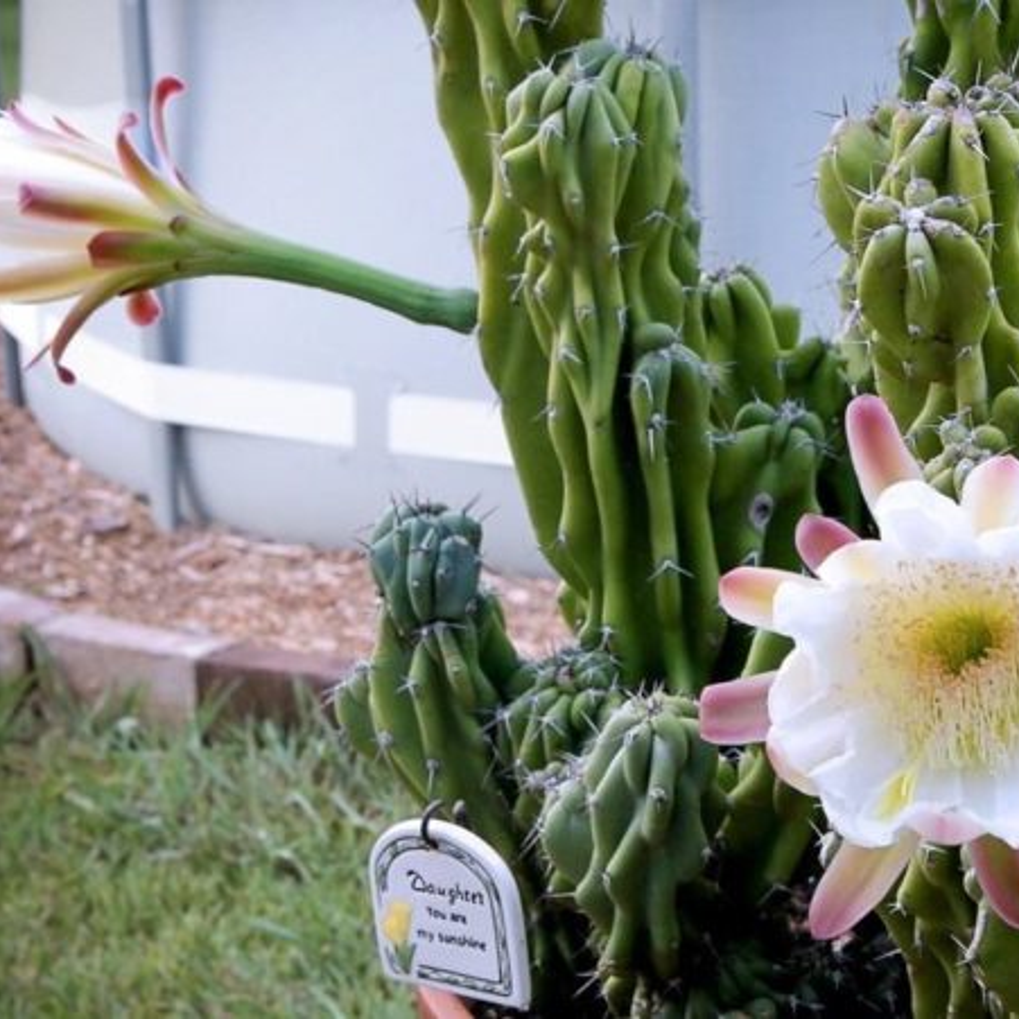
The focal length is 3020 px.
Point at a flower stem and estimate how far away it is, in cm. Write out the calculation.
Location: (324, 274)
Edges: (177, 233), (477, 315)
Size in pixels = √((477 − 177)² + (315 − 233)²) = 311 px
Physical size ≈ 9.3 cm
Distance from the camera = focal length × physical size ÷ size in pixels = 3020 × 9.3 ÷ 311 = 90.3 cm
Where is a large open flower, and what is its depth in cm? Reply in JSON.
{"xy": [972, 678], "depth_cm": 69.1}
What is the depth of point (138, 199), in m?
0.890
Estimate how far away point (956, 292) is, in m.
0.794
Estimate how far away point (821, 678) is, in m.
0.690
